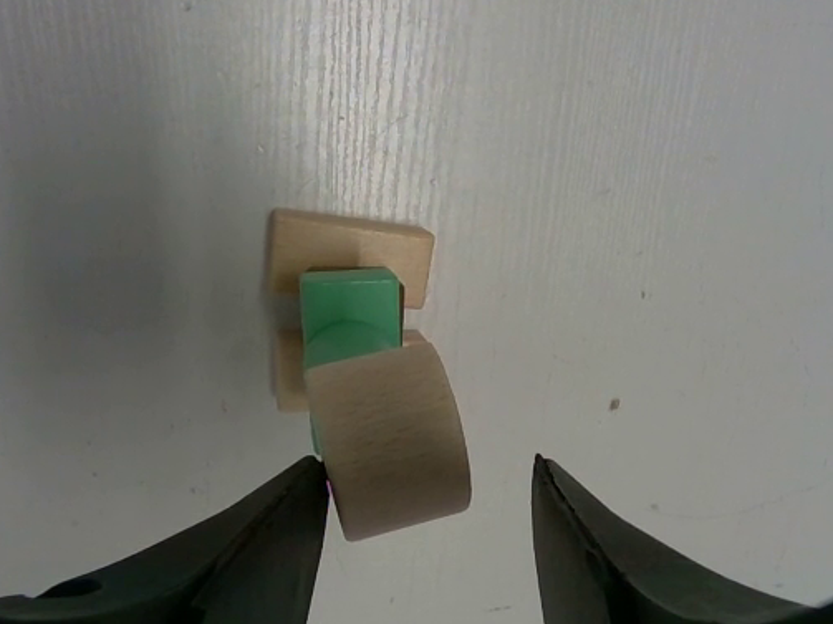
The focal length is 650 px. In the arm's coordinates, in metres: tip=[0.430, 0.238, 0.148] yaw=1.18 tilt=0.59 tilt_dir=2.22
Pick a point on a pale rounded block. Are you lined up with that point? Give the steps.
Pale rounded block: pixel (394, 442)
Going straight down, the gripper lands at: (428, 471)
Offset right in the image ≈ -0.009 m
Offset up in the image ≈ 0.012 m
Image right, in the arm's axes = (cos(yaw), sin(yaw)) = (cos(1.18), sin(1.18)) = (0.381, 0.925)
Image up, in the arm's axes = (-sin(yaw), cos(yaw)) = (-0.925, 0.381)
Move = offset right × image right + offset up × image up = -0.009 × (0.381, 0.925) + 0.012 × (-0.925, 0.381) = (-0.015, -0.004) m
New position = tip + move = (0.430, 0.238) + (-0.015, -0.004) = (0.415, 0.234) m
Length of the move = √((-0.015)² + (-0.004)²) = 0.016 m
Lined up (within 0.02 m)? 0.016 < 0.02, so yes
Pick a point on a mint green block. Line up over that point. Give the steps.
Mint green block: pixel (350, 303)
Going straight down, the gripper lands at: (428, 471)
Offset right in the image ≈ -0.004 m
Offset up in the image ≈ 0.022 m
Image right, in the arm's axes = (cos(yaw), sin(yaw)) = (cos(1.18), sin(1.18)) = (0.381, 0.925)
Image up, in the arm's axes = (-sin(yaw), cos(yaw)) = (-0.925, 0.381)
Move = offset right × image right + offset up × image up = -0.004 × (0.381, 0.925) + 0.022 × (-0.925, 0.381) = (-0.022, 0.005) m
New position = tip + move = (0.430, 0.238) + (-0.022, 0.005) = (0.408, 0.243) m
Length of the move = √((-0.022)² + 0.005²) = 0.023 m
Lined up already (within 0.02 m)? 0.023 ≥ 0.02, so no
